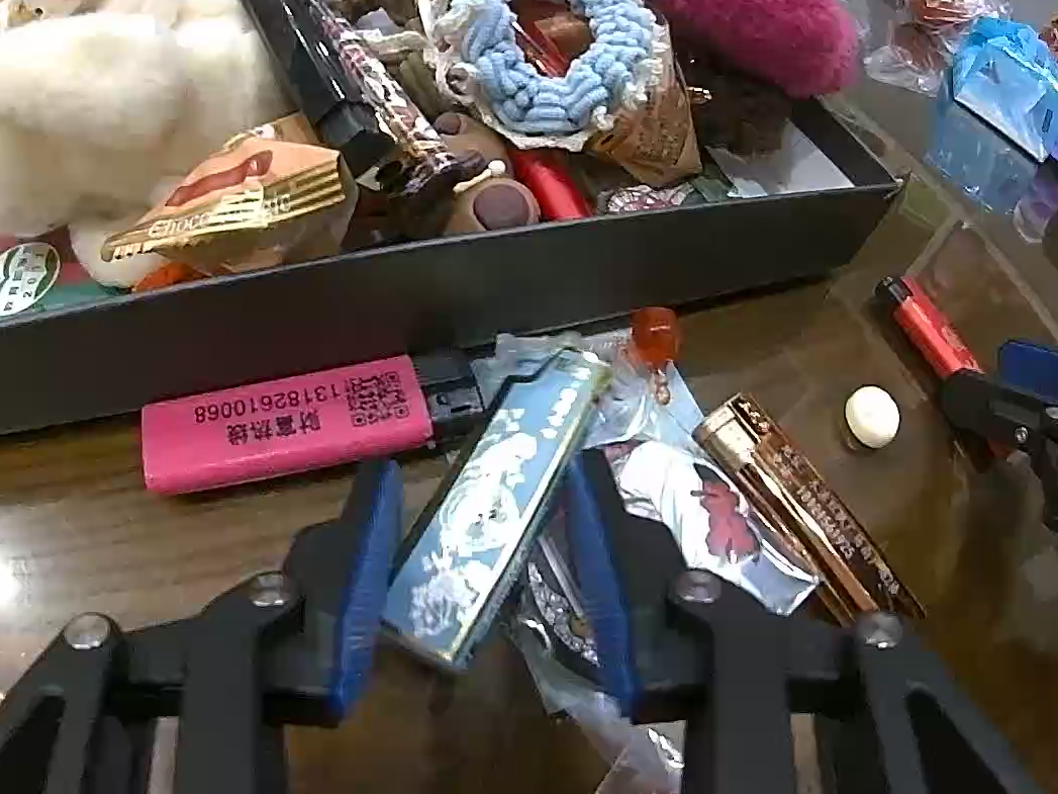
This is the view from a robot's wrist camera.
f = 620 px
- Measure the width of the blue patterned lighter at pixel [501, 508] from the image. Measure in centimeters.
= 1.9
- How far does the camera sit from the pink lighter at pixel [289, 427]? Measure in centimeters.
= 12.9
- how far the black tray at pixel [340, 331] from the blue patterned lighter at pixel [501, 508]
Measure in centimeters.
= 5.1
